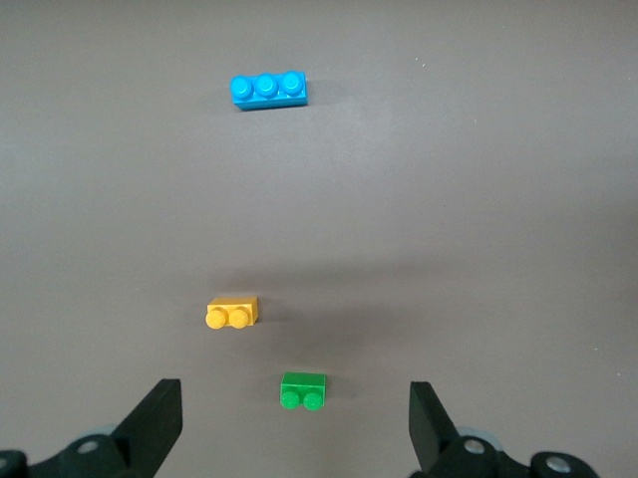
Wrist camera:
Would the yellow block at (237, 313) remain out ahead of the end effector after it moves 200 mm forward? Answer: yes
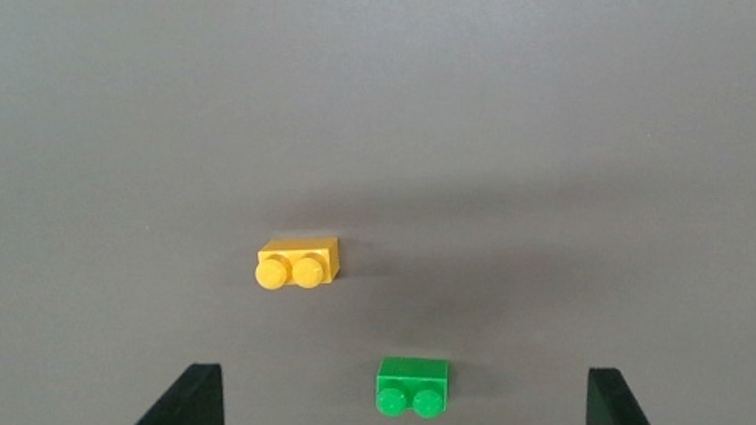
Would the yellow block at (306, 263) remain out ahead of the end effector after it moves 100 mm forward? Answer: yes
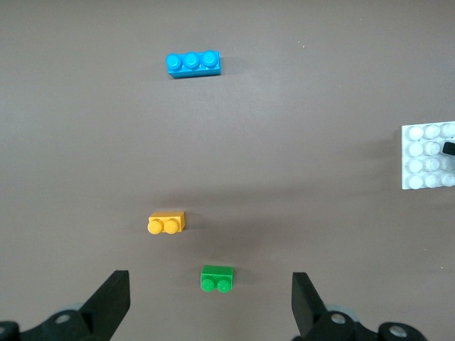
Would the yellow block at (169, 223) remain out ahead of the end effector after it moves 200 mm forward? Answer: yes
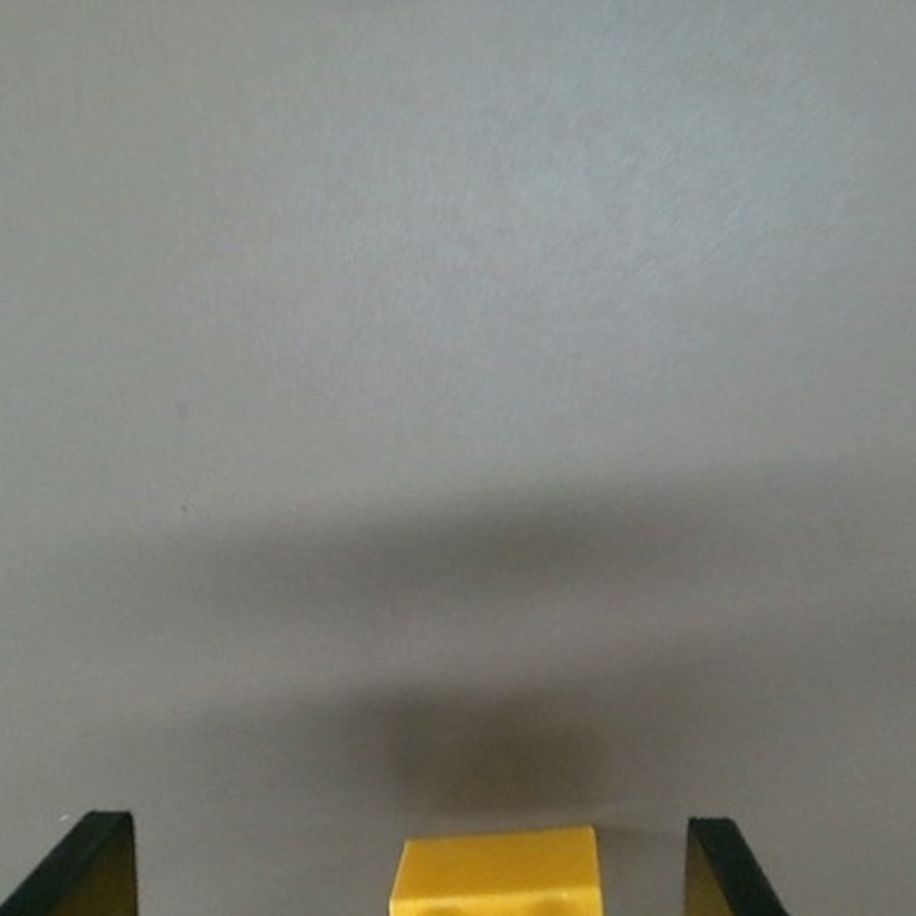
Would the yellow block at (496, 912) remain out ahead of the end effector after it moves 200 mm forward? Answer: no
